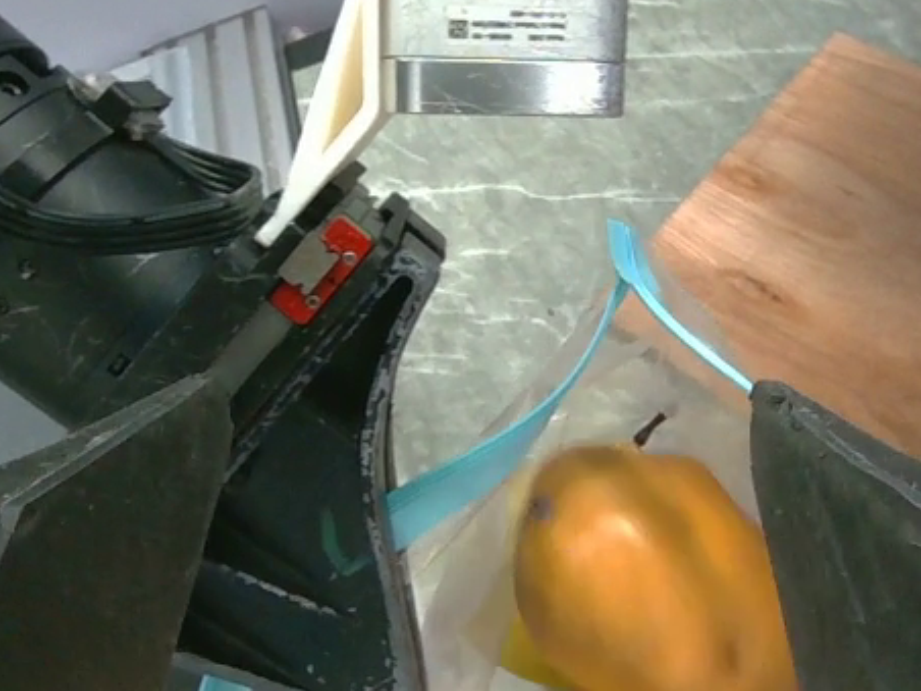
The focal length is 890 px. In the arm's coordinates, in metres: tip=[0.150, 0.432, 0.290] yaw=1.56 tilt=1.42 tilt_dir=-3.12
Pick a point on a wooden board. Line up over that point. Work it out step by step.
Wooden board: pixel (871, 241)
Where the gripper would land: (636, 653)
Error right in the picture ≈ 0.129 m
Error up in the picture ≈ 0.187 m
Picture right, in the arm's axes = (cos(yaw), sin(yaw)) = (cos(1.56), sin(1.56)) = (0.011, 1.000)
Picture up, in the arm's axes = (-sin(yaw), cos(yaw)) = (-1.000, 0.011)
Move = error right × picture right + error up × picture up = 0.129 × (0.011, 1.000) + 0.187 × (-1.000, 0.011) = (-0.186, 0.131) m
Target = tip + move = (0.150, 0.432) + (-0.186, 0.131) = (-0.036, 0.563) m
Length of the move = √((-0.186)² + 0.131²) = 0.228 m
Already lined up (within 0.02 m)? 0.228 ≥ 0.02, so no
